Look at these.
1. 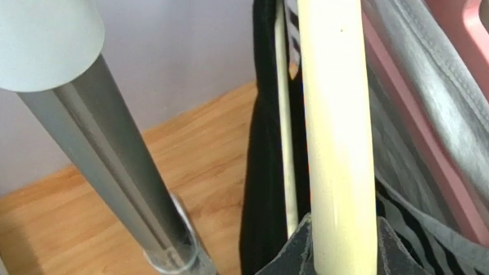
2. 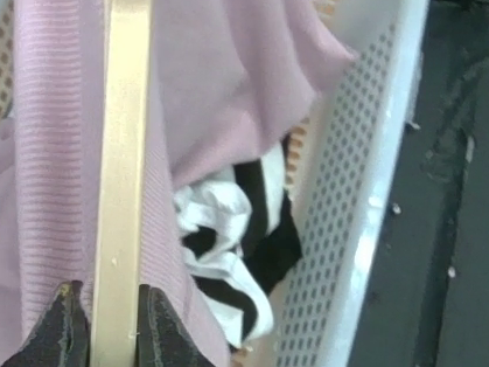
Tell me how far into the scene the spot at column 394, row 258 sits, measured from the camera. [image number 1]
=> 10.2 centimetres
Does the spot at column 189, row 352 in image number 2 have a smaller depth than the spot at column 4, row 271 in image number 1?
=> Yes
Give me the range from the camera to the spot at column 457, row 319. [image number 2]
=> 51.9 centimetres
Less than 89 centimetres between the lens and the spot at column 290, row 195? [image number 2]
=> Yes
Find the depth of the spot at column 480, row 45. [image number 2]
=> 58.7 centimetres
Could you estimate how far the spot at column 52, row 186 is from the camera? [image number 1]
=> 70.0 centimetres
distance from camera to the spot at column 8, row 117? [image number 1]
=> 60.6 centimetres
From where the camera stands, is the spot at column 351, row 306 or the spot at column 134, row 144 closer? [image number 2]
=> The spot at column 134, row 144
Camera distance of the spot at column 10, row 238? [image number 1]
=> 67.3 centimetres
